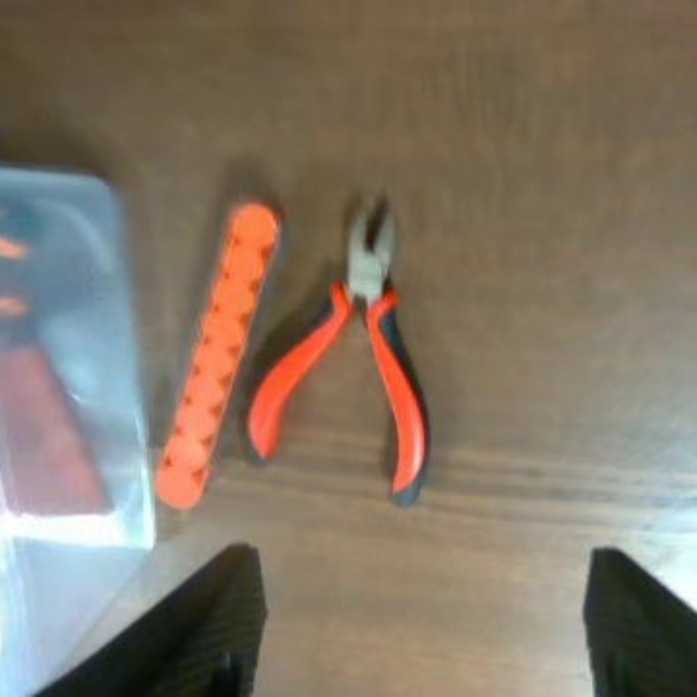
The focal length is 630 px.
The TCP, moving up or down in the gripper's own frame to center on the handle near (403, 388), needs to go 4.0 centimeters down.
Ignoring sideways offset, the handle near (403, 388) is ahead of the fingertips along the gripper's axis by 13.4 centimeters.
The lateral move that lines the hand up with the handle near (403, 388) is 0.6 centimeters to the left.
